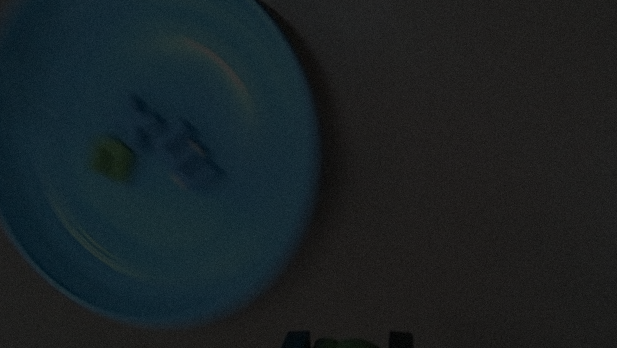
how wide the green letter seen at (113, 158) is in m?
Somewhere near 0.026 meters.
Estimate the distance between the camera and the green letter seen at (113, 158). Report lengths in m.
0.293 meters.
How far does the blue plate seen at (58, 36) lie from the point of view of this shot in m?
It's 0.281 meters away.
